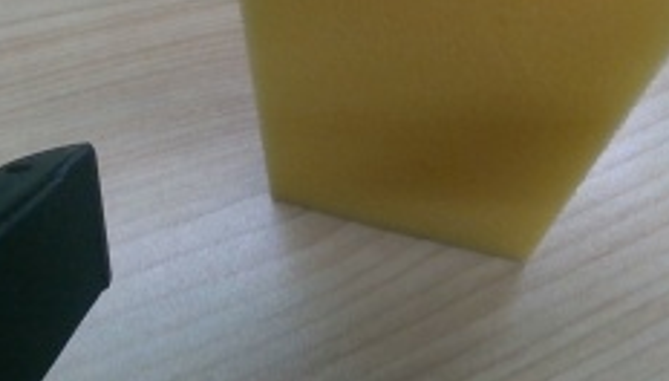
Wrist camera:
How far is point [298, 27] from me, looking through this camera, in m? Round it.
0.11 meters
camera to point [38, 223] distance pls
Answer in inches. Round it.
3 inches
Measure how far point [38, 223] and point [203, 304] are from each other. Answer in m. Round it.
0.09 meters
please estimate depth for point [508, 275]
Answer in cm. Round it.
16 centimeters
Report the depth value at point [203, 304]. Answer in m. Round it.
0.16 meters
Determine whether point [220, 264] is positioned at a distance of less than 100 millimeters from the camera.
no
